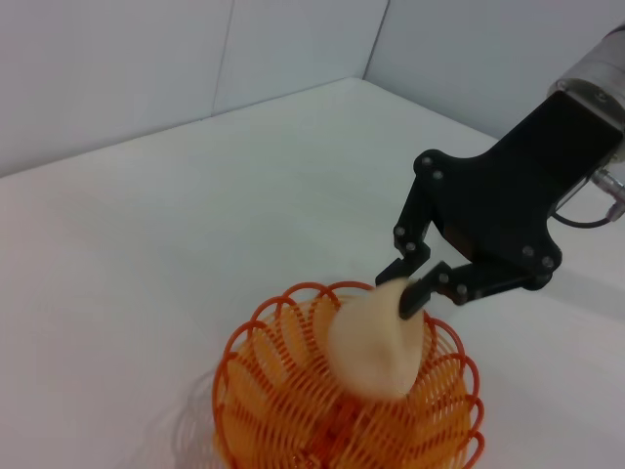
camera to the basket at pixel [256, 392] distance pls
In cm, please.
32.0

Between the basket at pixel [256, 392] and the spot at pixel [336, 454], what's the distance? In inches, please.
2.1

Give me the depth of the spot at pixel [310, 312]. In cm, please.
37.2

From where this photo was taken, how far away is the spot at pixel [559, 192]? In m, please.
0.284

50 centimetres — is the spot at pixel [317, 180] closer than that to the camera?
no

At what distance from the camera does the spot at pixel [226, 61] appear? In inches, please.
25.1

